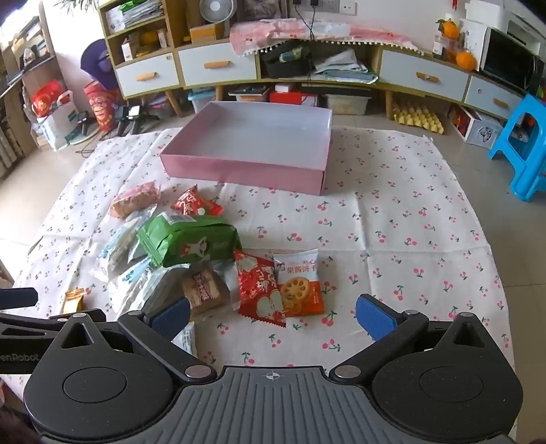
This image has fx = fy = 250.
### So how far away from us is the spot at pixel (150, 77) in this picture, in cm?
About 99.0 cm.

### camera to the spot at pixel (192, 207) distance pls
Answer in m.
About 0.319 m.

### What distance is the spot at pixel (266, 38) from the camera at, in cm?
About 84.6 cm.

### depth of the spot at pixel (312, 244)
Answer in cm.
About 30.4 cm.

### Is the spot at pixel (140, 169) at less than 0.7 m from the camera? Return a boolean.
True

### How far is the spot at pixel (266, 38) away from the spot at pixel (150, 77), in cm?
About 60.7 cm.

